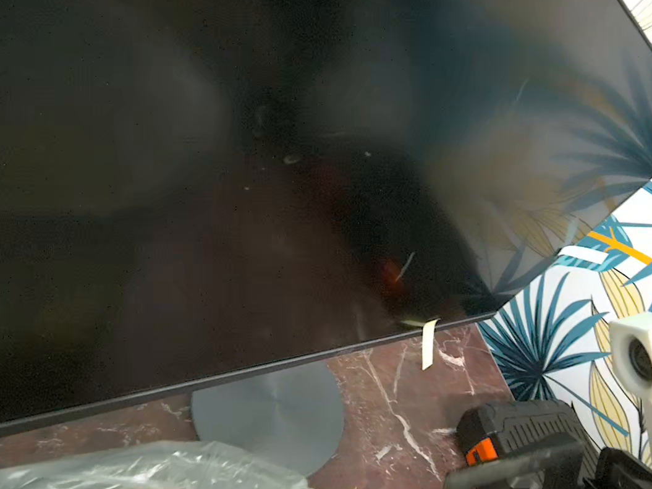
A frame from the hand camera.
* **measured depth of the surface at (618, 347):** 17cm
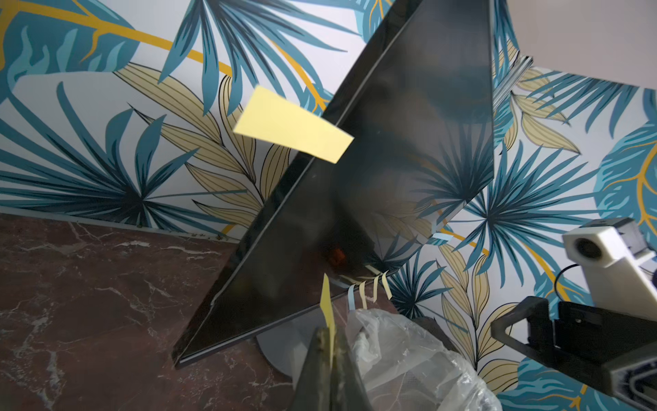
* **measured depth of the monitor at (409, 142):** 19cm
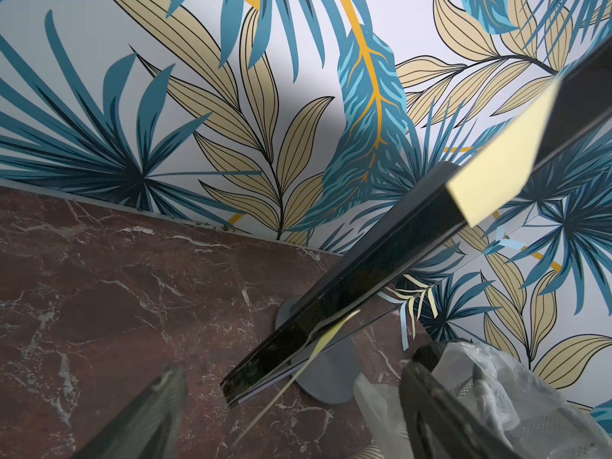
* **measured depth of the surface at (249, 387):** 16cm
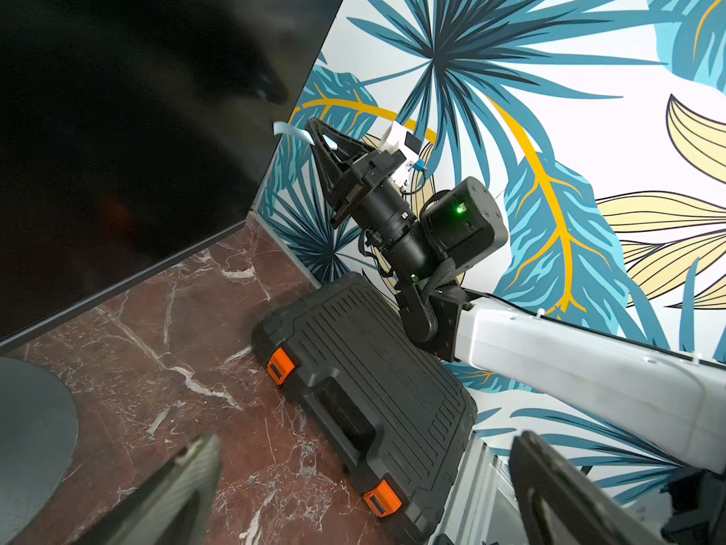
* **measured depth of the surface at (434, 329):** 30cm
